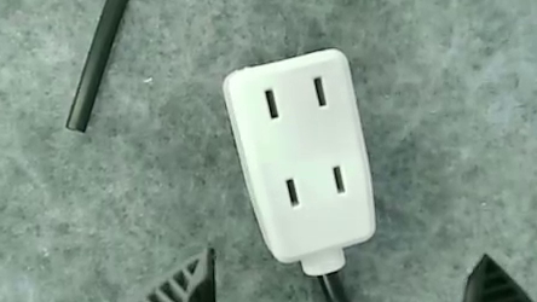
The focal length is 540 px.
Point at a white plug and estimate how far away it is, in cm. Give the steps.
Location: (294, 115)
Edges: (282, 61), (331, 272)
Size in the image = sqrt((331 - 282)^2 + (272 - 61)^2) = 217 px
Physical size ≈ 5.6 cm
Depth = focal length * physical size / size in the image = 540 * 5.6 / 217 = 13.9 cm
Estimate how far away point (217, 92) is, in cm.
14.9
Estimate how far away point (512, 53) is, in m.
0.162
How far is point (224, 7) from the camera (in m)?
0.150
